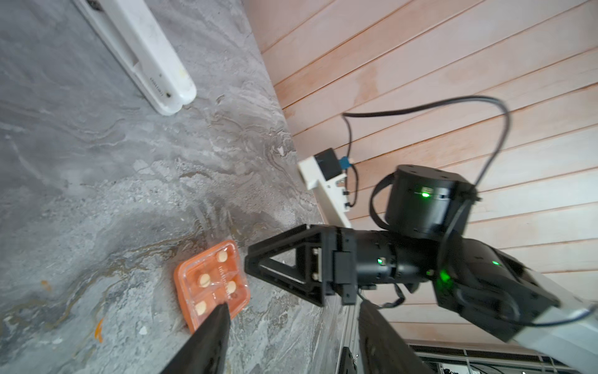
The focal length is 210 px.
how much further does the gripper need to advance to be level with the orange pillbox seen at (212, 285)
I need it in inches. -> About 3.1 in.
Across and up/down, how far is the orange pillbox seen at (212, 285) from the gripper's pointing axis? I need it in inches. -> 3.1 in left and 3.1 in down.
